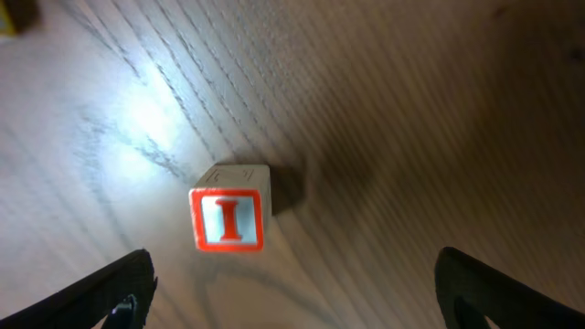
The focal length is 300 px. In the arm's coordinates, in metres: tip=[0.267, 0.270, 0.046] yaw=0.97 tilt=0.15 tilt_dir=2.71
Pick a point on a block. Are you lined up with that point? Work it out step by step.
Block: at (230, 201)
Where the gripper would land: (293, 199)
Gap right in the image ≈ -0.025 m
Gap up in the image ≈ 0.012 m
Image right, in the arm's axes = (cos(yaw), sin(yaw)) = (cos(0.97), sin(0.97)) = (0.565, 0.825)
Image up, in the arm's axes = (-sin(yaw), cos(yaw)) = (-0.825, 0.565)
Move = gap right × image right + gap up × image up = -0.025 × (0.565, 0.825) + 0.012 × (-0.825, 0.565) = (-0.024, -0.014) m
New position = tip + move = (0.267, 0.270) + (-0.024, -0.014) = (0.243, 0.256) m
Length of the move = √((-0.024)² + (-0.014)²) = 0.028 m
Lined up (within 0.02 m)? 0.028 ≥ 0.02, so no
